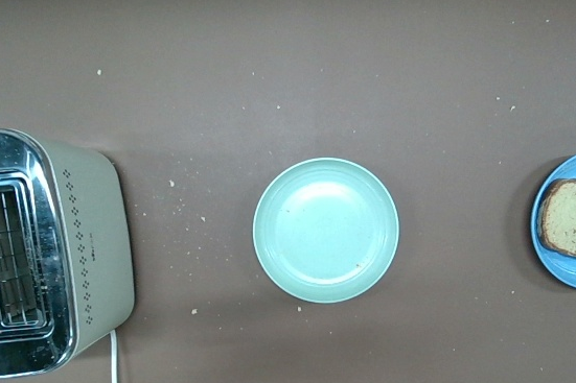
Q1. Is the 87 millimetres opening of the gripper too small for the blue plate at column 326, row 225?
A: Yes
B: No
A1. A

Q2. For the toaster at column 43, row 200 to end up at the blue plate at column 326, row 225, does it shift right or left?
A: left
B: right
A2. B

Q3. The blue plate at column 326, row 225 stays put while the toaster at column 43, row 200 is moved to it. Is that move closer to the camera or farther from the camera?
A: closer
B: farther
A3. B

